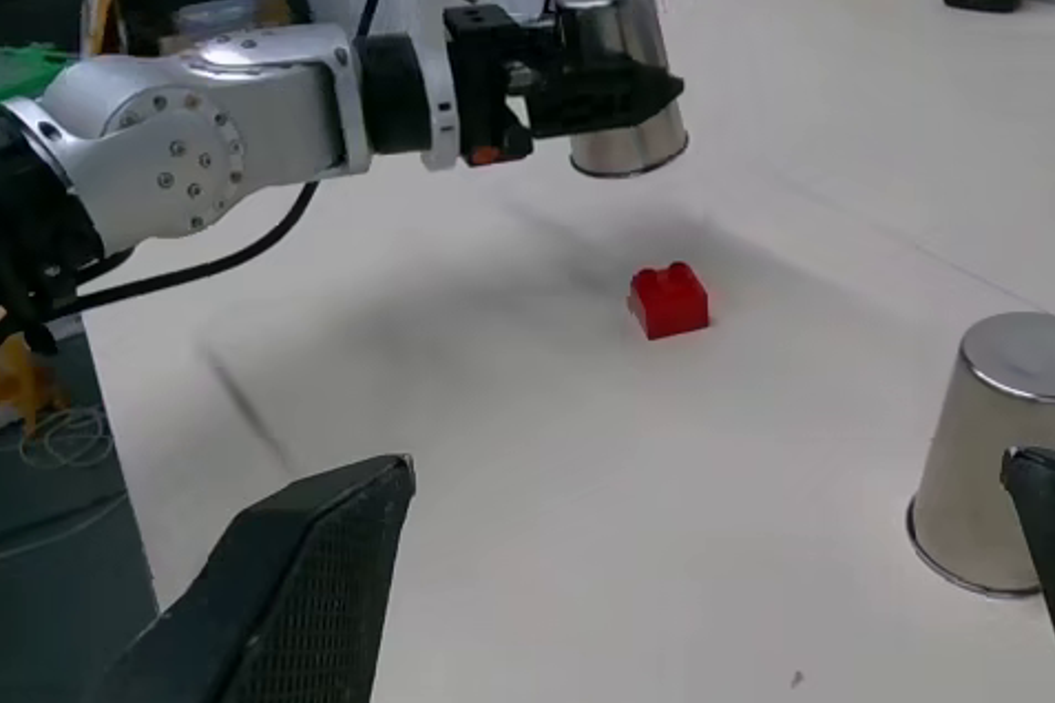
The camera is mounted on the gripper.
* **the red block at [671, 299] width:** 38 millimeters
